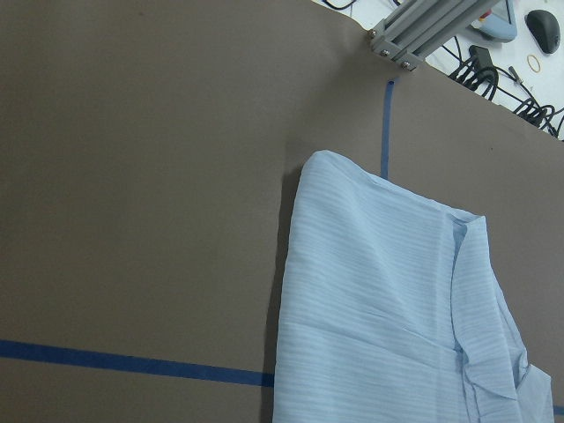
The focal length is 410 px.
the surface at (43,295)/the surface at (409,144) farther from lens ... surface at (409,144)
the surface at (515,88) observed depth (inches) ... 32.8
camera-to-surface at (538,212) distance (inches) ... 22.3
the surface at (173,325) camera depth (inches) ... 11.9
real distance the surface at (515,88) to the surface at (173,325) (inches) ... 33.1
